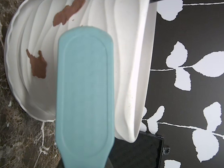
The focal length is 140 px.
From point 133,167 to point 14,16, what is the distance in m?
0.627

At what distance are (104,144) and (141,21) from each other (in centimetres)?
9.0

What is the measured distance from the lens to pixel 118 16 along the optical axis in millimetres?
117

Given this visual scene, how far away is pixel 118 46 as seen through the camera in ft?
0.375

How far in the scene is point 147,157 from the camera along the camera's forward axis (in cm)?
57.8

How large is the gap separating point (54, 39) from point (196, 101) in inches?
22.17

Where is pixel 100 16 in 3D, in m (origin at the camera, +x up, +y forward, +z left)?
(0.056, 0.122, 0.011)

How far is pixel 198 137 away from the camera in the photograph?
1.836 feet

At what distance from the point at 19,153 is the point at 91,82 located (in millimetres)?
221

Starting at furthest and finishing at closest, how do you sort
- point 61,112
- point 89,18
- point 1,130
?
1. point 1,130
2. point 89,18
3. point 61,112

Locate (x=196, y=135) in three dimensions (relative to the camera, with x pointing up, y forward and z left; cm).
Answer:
(-17.1, 56.1, -29.1)

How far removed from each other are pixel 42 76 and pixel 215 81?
0.581 metres

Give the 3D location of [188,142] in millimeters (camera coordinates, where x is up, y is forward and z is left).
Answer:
(-201, 568, -268)

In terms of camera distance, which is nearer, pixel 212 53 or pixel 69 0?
pixel 69 0

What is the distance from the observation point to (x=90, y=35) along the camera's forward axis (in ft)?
0.254

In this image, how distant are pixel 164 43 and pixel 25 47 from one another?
0.544 metres

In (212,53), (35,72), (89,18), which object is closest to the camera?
(89,18)

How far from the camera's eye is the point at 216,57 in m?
0.546

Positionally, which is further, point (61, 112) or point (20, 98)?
point (20, 98)

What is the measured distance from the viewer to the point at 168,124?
1.923ft

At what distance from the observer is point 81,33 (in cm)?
7.7

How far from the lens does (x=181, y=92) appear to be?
1.882 feet
